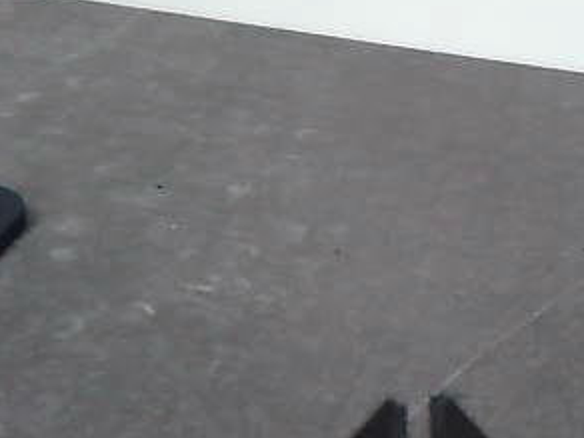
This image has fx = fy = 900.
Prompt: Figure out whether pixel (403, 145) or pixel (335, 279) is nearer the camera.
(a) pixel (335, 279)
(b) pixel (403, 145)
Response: (a)

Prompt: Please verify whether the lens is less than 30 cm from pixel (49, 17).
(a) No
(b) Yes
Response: (a)

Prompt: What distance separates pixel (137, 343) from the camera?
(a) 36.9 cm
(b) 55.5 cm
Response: (a)

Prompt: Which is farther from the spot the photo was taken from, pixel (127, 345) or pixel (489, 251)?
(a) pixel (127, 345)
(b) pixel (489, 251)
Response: (b)

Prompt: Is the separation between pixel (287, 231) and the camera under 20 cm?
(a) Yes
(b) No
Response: (b)

